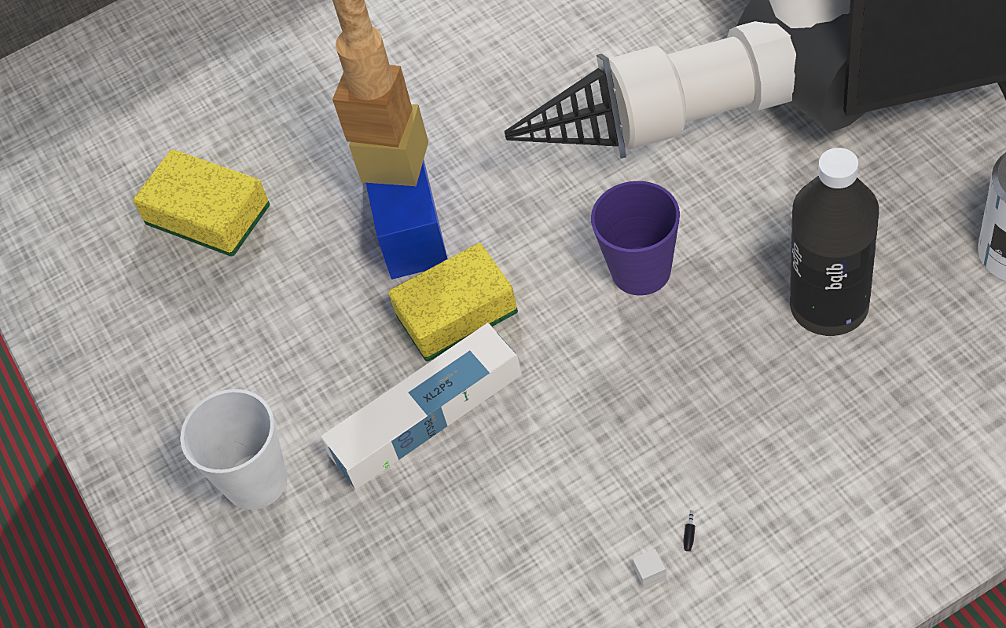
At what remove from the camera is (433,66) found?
5.270 feet

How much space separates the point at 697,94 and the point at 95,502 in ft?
2.087

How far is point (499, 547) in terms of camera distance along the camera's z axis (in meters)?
1.298

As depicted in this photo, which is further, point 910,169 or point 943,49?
point 910,169

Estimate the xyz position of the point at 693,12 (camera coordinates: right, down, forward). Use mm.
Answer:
(193, -307, 1599)

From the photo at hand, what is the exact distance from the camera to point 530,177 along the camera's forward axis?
1509 millimetres

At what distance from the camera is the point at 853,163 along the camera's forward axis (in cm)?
122.1

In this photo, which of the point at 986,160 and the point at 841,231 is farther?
the point at 986,160

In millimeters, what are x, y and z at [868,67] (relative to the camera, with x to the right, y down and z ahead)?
(314, -213, 1357)

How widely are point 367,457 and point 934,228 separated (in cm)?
54.6

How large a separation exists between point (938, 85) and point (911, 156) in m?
0.088

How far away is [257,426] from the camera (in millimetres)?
1341

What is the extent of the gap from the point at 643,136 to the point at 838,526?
0.377m

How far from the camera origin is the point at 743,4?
1.596 metres

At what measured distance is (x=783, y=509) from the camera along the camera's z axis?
128.2cm

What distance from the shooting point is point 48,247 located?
1.542m
